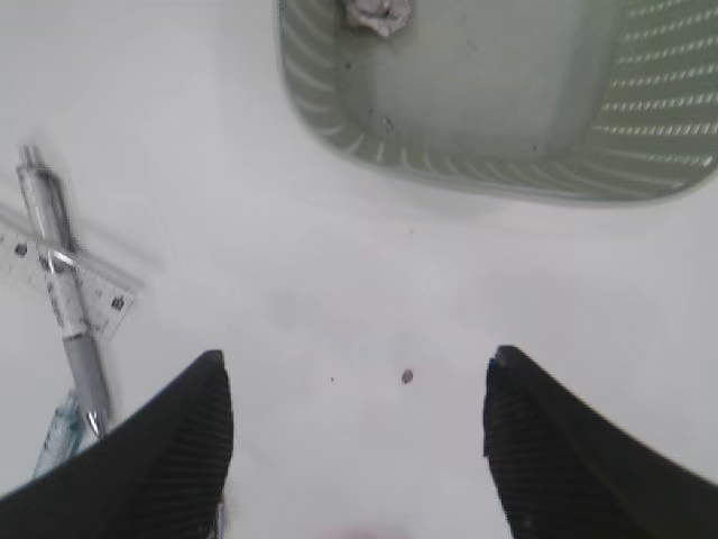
(1) Can you tell how far pixel (508,396) is from the camera?
A) 1.9 inches
B) 4.0 inches
Solution: B
(2) Can you tell how far pixel (532,426) is from the camera?
A) 1.7 inches
B) 3.6 inches
C) 2.5 inches
Solution: B
(3) Can you tell how far pixel (583,393) is from the camera?
A) 10.9 inches
B) 5.9 inches
C) 20.1 inches
Solution: A
(4) Can you tell how far pixel (62,143) is from the camera?
A) 7.2 inches
B) 10.2 inches
Solution: B
